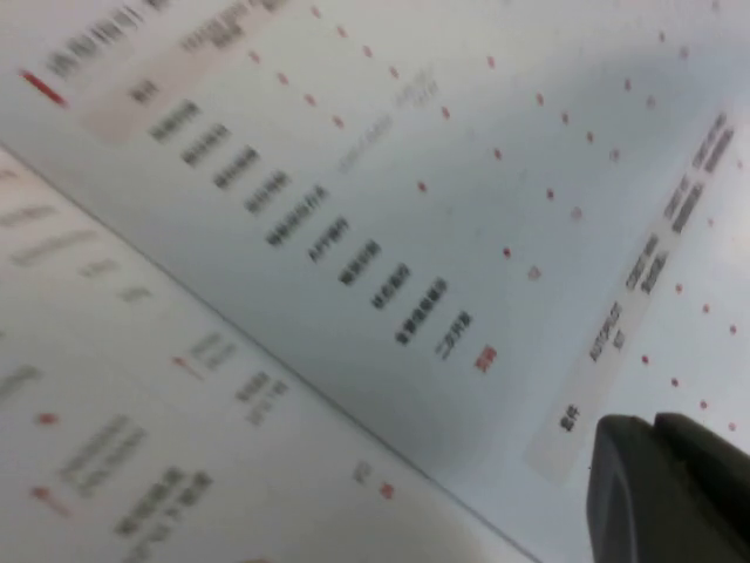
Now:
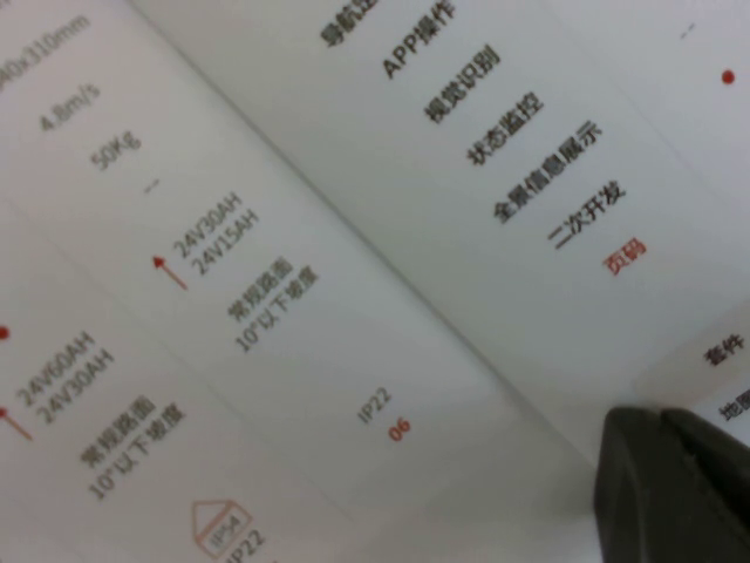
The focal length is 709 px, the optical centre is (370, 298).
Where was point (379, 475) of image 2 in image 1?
out of view
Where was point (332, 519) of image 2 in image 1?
out of view
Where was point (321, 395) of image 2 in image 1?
out of view
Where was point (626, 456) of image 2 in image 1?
on the gripper
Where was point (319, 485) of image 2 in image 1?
out of view
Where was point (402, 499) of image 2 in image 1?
out of view
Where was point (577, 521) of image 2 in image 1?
out of view
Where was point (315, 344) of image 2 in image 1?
out of view
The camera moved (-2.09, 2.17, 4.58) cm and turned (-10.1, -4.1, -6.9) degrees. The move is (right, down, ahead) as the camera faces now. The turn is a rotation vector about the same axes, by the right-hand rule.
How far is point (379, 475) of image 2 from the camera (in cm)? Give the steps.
Same point in image 1: out of view, so can't triangulate
Depth ≈ 11.2 cm
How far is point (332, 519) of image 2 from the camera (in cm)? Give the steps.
Same point in image 1: out of view, so can't triangulate
Depth ≈ 11.2 cm
